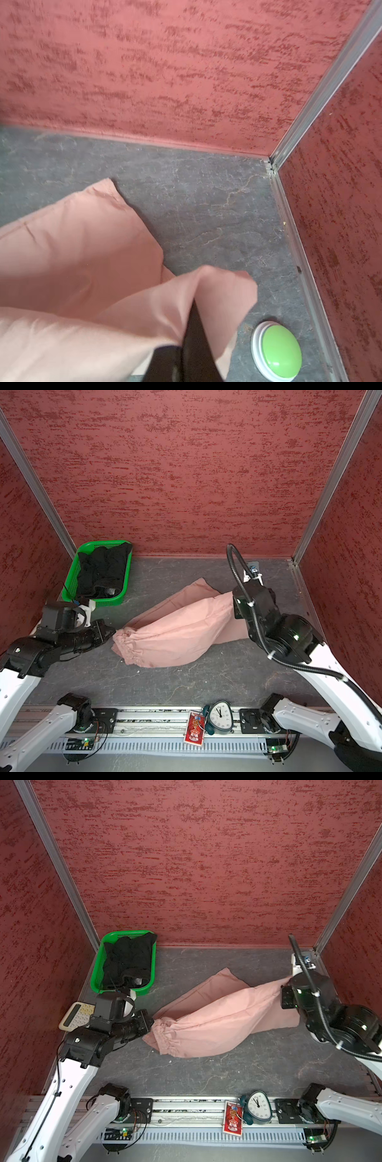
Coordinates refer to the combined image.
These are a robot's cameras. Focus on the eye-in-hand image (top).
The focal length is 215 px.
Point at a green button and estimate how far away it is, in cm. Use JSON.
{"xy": [281, 351], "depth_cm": 37.0}
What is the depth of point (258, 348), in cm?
38.2
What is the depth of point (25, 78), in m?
0.54
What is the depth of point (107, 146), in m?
0.63
